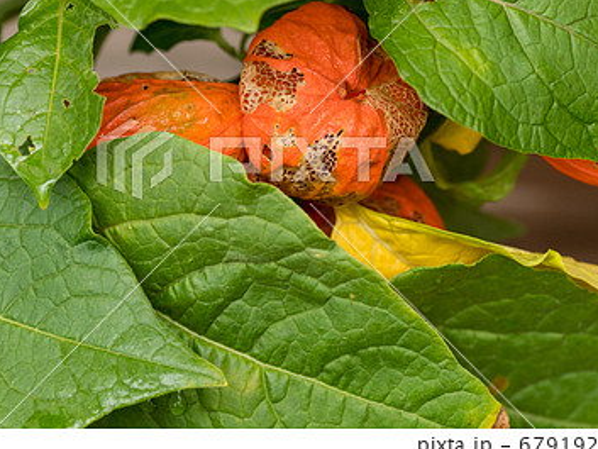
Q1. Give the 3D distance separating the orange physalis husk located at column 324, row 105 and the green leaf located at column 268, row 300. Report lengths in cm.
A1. 4.8 centimeters

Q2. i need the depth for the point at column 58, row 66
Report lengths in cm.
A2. 27.8 centimeters

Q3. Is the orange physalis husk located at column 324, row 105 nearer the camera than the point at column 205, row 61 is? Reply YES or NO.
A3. YES

